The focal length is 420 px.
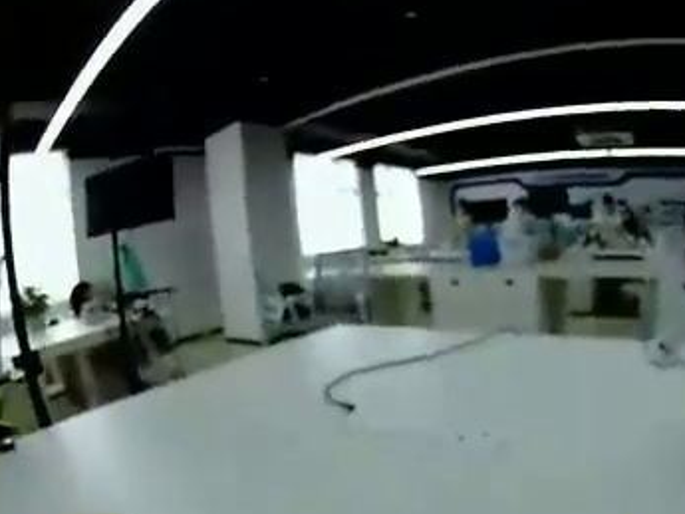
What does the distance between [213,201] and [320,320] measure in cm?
211.9

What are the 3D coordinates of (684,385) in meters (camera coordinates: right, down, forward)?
(0.584, 0.193, 0.518)

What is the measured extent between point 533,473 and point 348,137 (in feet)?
16.80

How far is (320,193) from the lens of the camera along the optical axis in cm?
521.7

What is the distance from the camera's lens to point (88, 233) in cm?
194.6

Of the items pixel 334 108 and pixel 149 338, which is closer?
pixel 149 338

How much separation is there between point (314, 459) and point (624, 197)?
16.106 ft

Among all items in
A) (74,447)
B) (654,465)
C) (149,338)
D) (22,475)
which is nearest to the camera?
(654,465)

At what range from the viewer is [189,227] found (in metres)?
4.66

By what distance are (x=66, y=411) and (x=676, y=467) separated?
128.77 inches

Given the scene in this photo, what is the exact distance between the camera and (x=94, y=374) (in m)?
2.17

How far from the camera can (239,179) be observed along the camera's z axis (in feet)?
13.58

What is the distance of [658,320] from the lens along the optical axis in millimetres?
1999

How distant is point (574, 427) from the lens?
0.47 m

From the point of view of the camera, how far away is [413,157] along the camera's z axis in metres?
5.58

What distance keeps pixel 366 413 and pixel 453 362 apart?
0.952 feet

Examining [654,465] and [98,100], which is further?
[98,100]

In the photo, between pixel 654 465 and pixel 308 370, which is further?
pixel 308 370

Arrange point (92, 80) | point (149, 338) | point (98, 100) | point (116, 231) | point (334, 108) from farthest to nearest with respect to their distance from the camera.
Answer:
1. point (334, 108)
2. point (98, 100)
3. point (92, 80)
4. point (149, 338)
5. point (116, 231)

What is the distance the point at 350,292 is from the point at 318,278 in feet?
1.18

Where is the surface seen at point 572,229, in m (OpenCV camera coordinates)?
(2.331, -0.362, 3.844)

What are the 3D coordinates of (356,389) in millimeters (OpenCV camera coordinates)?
(25, 242, 738)

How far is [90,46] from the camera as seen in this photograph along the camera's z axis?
233.9 cm
